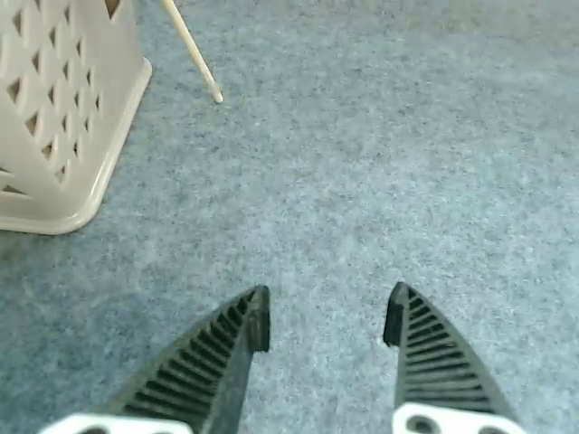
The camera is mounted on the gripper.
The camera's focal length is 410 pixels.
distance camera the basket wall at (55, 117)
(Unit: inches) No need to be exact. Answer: about 7 in
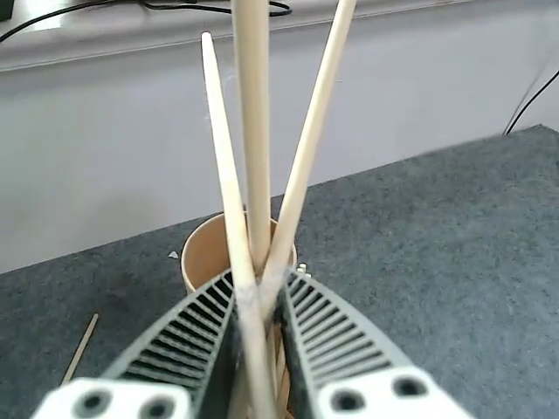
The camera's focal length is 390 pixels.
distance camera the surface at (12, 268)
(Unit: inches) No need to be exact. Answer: about 18 in
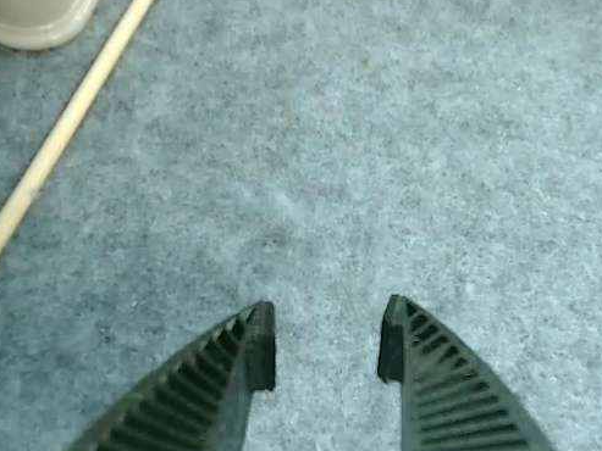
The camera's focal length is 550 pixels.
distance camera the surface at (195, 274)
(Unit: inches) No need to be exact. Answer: about 7 in
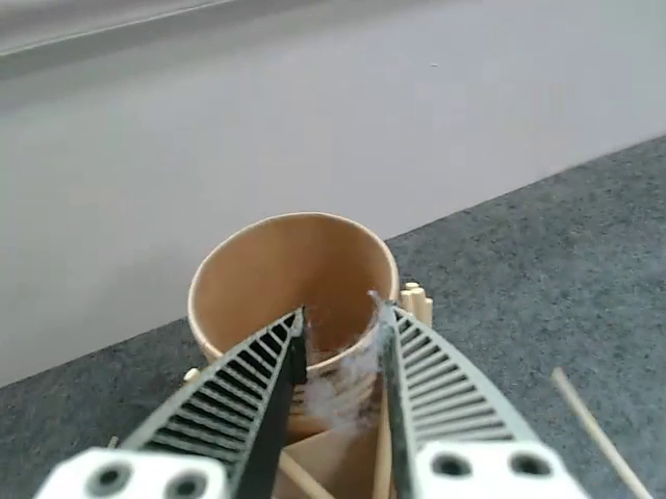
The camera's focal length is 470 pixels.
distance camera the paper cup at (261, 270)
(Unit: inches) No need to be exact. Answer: about 8 in
